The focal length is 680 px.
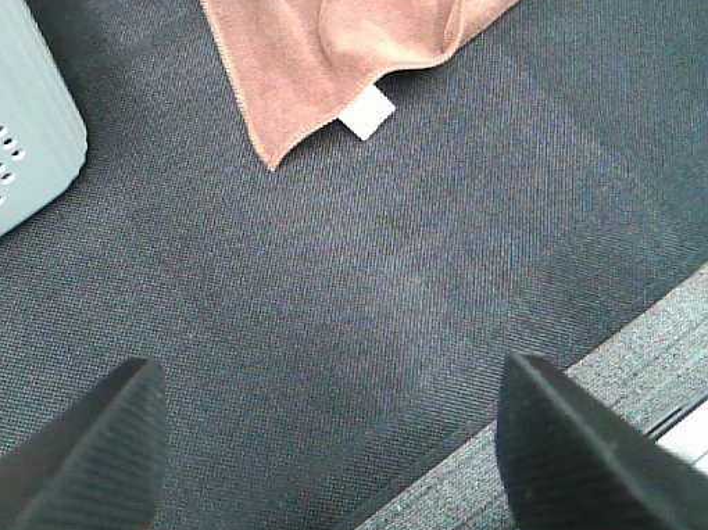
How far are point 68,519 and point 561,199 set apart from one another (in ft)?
1.08

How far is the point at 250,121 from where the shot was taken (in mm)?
380

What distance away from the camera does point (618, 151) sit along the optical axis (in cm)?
38.1

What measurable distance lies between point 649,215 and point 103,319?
285mm

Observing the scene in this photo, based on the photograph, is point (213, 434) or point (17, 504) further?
point (213, 434)

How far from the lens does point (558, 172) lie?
1.231 feet

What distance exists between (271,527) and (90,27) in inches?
11.86

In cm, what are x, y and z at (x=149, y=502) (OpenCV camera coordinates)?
(-3.3, 3.8, 11.1)

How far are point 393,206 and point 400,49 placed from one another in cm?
9.3

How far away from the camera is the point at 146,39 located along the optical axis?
0.40 m

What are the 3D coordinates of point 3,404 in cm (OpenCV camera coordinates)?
(-16.4, 6.5, 32.2)

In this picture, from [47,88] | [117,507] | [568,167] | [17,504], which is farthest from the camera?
[568,167]

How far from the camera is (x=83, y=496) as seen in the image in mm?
84

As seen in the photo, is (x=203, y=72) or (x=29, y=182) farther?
(x=203, y=72)

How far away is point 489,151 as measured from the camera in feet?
1.24

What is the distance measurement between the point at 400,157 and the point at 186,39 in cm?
14.9

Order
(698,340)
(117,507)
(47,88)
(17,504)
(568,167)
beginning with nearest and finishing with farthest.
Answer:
(17,504), (117,507), (47,88), (698,340), (568,167)

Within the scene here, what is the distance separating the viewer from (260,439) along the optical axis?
0.32m

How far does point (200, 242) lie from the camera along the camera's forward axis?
1.161 ft

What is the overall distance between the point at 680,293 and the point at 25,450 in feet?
1.10

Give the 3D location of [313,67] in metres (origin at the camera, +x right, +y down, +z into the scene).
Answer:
(-0.024, -0.114, 0.388)

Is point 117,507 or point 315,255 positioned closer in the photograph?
point 117,507

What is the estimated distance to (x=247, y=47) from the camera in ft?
1.31
